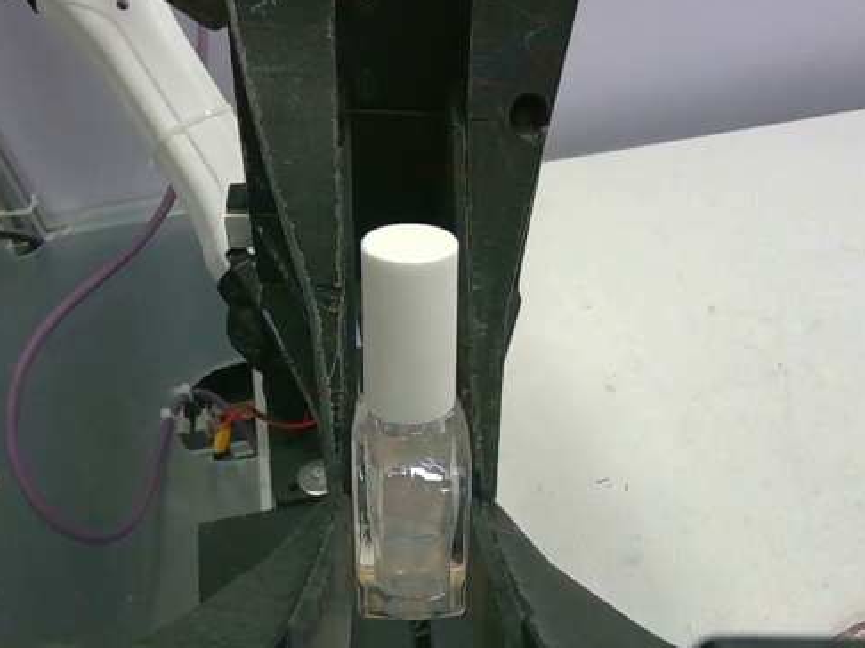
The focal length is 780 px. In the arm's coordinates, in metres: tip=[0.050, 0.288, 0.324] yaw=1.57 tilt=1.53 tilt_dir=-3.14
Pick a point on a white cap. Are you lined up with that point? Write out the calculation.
White cap: at (406, 250)
Spot straight below the gripper: (409, 513)
Error right in the image ≈ 0.005 m
Error up in the image ≈ 0.015 m
Image right, in the arm's axes = (cos(yaw), sin(yaw)) = (cos(1.57), sin(1.57)) = (0.001, 1.000)
Image up, in the arm's axes = (-sin(yaw), cos(yaw)) = (-1.000, 0.001)
Move = error right · image right + error up · image up = 0.005 · (0.001, 1.000) + 0.015 · (-1.000, 0.001) = (-0.015, 0.005) m
Goal = tip + move = (0.050, 0.288) + (-0.015, 0.005) = (0.035, 0.293) m
Distance to move = √((-0.015)² + 0.005²) = 0.016 m
Lined up (within 0.02 m)? 0.016 < 0.02, so yes
